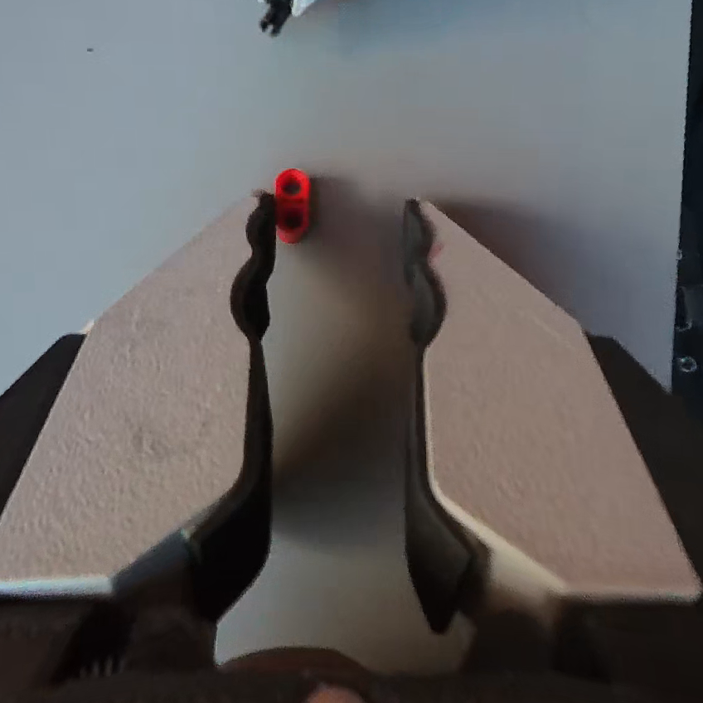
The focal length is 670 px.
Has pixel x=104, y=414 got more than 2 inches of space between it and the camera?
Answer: yes
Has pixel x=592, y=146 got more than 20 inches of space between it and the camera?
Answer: no
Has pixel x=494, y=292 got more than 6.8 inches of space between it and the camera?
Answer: no
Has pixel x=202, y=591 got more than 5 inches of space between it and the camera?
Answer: no
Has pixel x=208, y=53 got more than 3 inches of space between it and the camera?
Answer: yes
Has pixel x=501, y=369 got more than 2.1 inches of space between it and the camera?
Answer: yes
